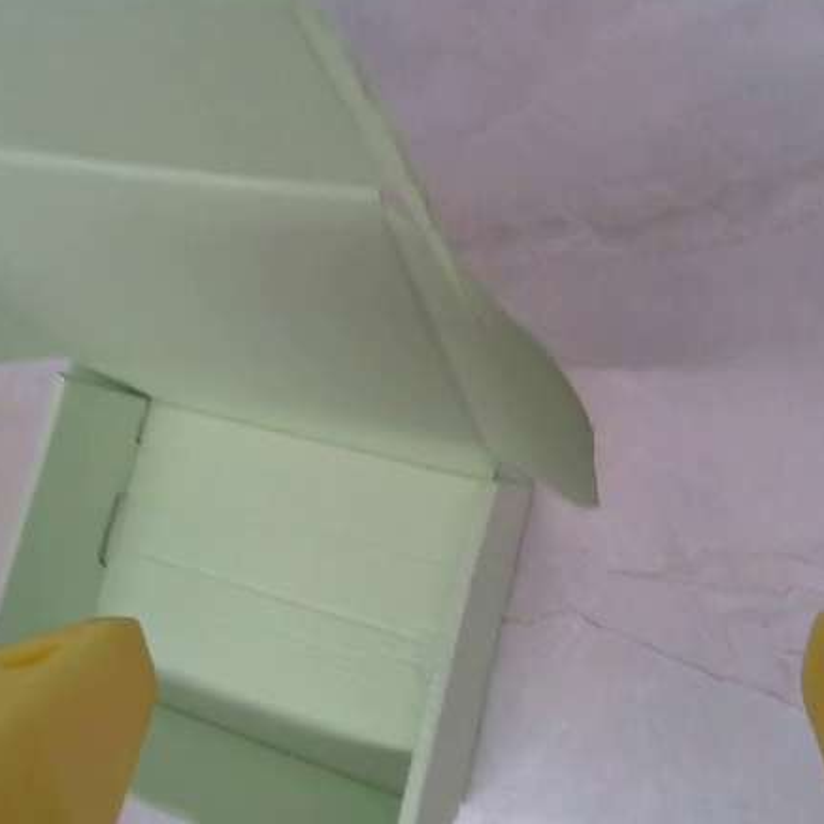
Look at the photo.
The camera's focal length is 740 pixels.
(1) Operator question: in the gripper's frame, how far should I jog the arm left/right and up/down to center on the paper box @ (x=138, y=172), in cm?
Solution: 5.3 centimetres left; 4.9 centimetres up
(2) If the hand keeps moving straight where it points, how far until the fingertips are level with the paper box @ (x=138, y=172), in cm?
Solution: 5.1 centimetres
